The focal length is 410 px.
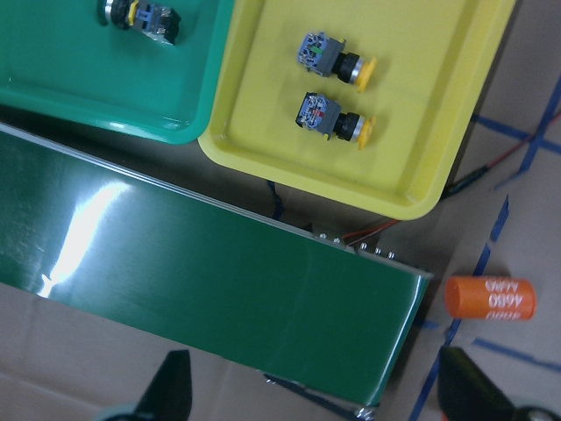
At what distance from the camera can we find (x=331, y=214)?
457 mm

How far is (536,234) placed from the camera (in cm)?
45.5

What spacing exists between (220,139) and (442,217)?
0.259m

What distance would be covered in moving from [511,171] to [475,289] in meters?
0.136

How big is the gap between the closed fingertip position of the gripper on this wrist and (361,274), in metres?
0.240

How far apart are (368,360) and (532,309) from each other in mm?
182

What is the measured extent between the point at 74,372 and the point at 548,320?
0.574 metres

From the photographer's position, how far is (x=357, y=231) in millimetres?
457

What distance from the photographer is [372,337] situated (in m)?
0.401

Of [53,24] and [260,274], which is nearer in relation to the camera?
[260,274]

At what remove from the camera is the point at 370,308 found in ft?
1.299

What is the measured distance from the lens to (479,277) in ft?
1.441

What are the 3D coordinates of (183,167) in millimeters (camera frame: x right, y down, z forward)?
(-114, -45, 454)

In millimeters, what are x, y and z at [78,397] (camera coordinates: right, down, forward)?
(-260, 238, 505)

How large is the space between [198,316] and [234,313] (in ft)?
0.119

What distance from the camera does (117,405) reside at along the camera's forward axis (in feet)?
1.657

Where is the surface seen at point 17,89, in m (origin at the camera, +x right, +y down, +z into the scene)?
(-0.285, -0.126, 0.428)

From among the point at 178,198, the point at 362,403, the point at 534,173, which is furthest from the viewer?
the point at 534,173

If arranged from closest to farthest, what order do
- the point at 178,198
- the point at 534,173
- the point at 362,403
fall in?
the point at 178,198, the point at 362,403, the point at 534,173

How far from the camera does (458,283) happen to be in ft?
1.410

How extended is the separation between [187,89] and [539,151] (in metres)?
0.388

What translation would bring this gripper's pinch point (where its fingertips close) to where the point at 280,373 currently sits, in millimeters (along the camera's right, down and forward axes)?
(-16, 108, 251)

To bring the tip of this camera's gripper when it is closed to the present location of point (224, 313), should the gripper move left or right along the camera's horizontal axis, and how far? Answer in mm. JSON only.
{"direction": "left", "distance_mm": 71}

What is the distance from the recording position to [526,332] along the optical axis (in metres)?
0.476

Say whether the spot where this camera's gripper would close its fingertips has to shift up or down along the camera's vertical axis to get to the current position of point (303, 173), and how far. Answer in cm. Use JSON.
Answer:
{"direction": "up", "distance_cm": 9.7}

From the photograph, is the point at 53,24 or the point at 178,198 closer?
the point at 178,198
